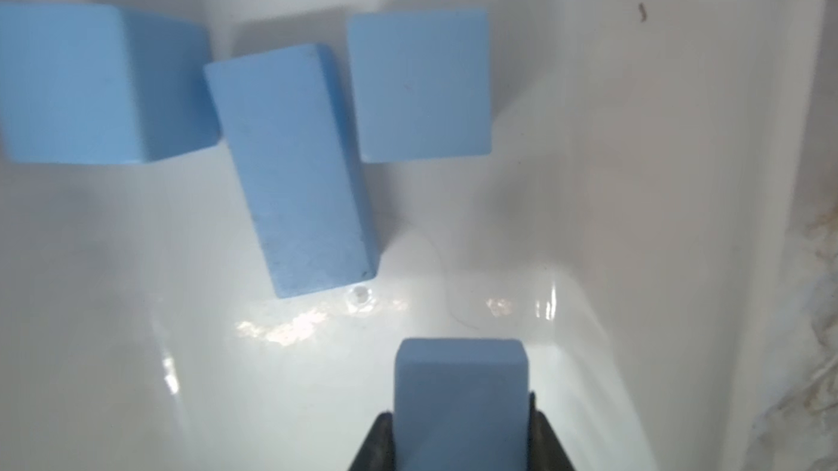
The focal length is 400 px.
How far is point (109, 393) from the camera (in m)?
0.12
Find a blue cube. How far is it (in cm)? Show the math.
Location: (419, 54)
Opposite edges: (353, 89), (489, 81)
Apparent size = √((489 - 353)² + (89 - 81)²) = 136 px
Real size ≈ 2.9 cm
Depth = focal length · real size / apparent size = 400 · 2.9 / 136 = 8.5 cm
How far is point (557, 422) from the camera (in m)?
0.14
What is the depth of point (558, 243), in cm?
13.0
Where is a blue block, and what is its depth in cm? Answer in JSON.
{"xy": [97, 83], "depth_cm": 8.1}
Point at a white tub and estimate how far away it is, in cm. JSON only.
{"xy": [137, 412], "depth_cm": 12.6}
